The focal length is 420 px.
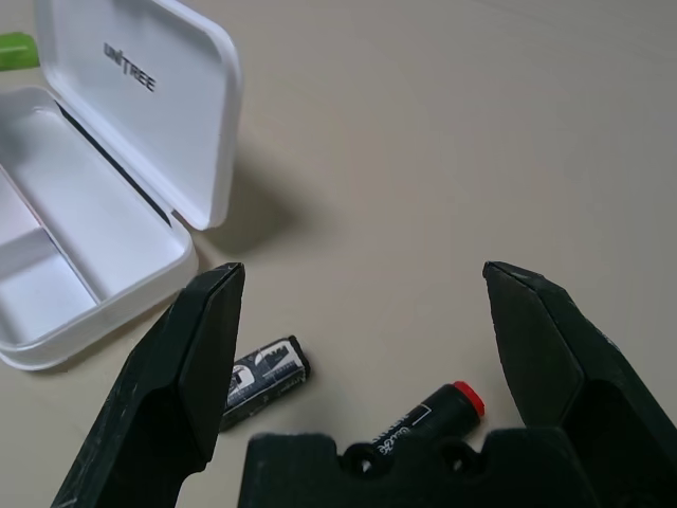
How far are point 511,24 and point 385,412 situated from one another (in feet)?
1.374

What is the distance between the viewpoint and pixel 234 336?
0.359ft

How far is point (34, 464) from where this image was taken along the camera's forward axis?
143 mm

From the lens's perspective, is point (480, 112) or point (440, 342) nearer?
point (440, 342)

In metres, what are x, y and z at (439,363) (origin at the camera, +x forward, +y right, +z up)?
(0.177, 0.045, -0.046)

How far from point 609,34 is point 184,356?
1.687 feet

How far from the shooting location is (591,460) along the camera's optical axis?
0.076 metres

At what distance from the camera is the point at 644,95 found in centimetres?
33.7

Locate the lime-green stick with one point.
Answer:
(14, 47)

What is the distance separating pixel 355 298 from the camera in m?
0.195

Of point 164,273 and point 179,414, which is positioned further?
point 164,273

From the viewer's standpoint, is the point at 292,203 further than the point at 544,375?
Yes

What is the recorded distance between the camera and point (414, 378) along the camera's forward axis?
17.2cm

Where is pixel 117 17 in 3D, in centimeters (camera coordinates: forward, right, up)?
(20.2, -10.5, 11.6)

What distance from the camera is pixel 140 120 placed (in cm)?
21.4

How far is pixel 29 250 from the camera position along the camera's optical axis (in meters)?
0.195

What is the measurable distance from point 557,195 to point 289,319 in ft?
0.593

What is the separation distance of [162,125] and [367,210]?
11.3cm
